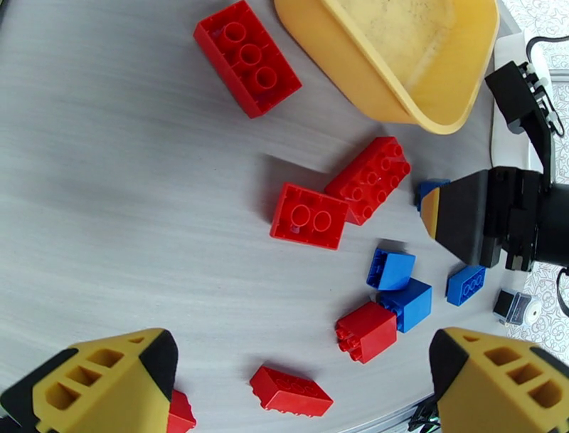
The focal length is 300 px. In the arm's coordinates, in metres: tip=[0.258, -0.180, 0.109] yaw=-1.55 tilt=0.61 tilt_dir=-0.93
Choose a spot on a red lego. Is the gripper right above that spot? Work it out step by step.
Red lego: at (181, 413)
Going straight down, the gripper lands at: (215, 267)
Offset right in the picture ≈ -0.043 m
Offset up in the picture ≈ -0.094 m
Picture right, in the arm's axes = (cos(yaw), sin(yaw)) = (cos(-1.55), sin(-1.55)) = (0.021, -1.000)
Picture up, in the arm's axes = (-sin(yaw), cos(yaw)) = (1.000, 0.021)
Move = offset right · picture right + offset up · picture up = -0.043 · (0.021, -1.000) + (-0.094) · (1.000, 0.021) = (-0.095, 0.041) m
Target = tip + move = (0.258, -0.180) + (-0.095, 0.041) = (0.163, -0.139) m
Distance to move = √((-0.095)² + 0.041²) = 0.103 m
Lined up (within 0.02 m)? 0.103 ≥ 0.02, so no
